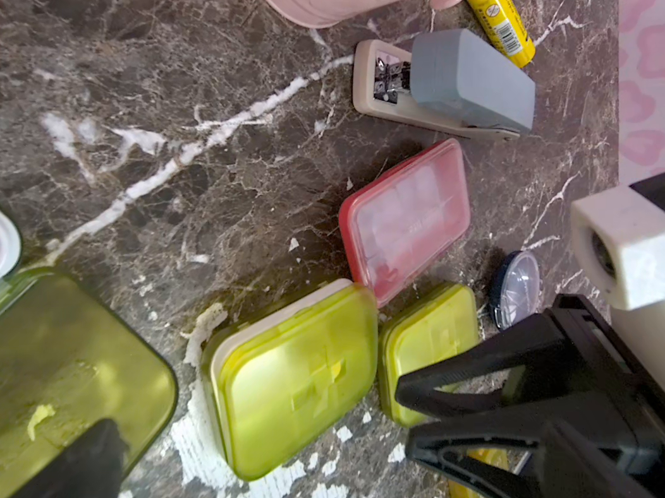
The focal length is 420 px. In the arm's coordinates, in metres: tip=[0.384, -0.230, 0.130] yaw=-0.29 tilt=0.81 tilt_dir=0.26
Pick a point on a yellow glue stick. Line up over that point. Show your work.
Yellow glue stick: at (492, 4)
Going straight down, the gripper lands at: (145, 309)
Error right in the image ≈ 0.240 m
Error up in the image ≈ 0.167 m
Image right, in the arm's axes = (cos(yaw), sin(yaw)) = (cos(-0.29), sin(-0.29)) = (0.958, -0.286)
Image up, in the arm's axes = (-sin(yaw), cos(yaw)) = (0.286, 0.958)
Move = error right · image right + error up · image up = 0.240 · (0.958, -0.286) + 0.167 · (0.286, 0.958) = (0.278, 0.091) m
Target = tip + move = (0.384, -0.230) + (0.278, 0.091) = (0.662, -0.139) m
Distance to move = √(0.278² + 0.091²) = 0.293 m
Already lined up (within 0.02 m)? 0.293 ≥ 0.02, so no
